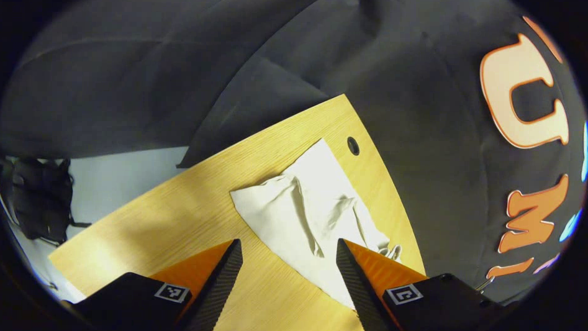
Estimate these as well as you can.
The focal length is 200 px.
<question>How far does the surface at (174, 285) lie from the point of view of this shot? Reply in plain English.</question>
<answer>In this image, the depth of the surface at (174, 285) is roughly 6.5 centimetres.</answer>
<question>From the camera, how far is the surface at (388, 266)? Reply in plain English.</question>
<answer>Looking through the camera, the surface at (388, 266) is about 9.5 centimetres away.</answer>
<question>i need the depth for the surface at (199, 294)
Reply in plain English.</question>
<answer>Looking through the camera, the surface at (199, 294) is about 6.5 centimetres away.</answer>
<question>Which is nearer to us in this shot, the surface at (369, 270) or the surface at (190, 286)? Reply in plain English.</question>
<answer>For the surface at (369, 270) versus the surface at (190, 286), closer to the camera is the surface at (190, 286).</answer>
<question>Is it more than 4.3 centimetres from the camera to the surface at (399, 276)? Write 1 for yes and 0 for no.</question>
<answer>1</answer>
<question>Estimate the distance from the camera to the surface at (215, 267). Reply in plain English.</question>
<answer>The surface at (215, 267) sits 9.7 centimetres from the camera.</answer>
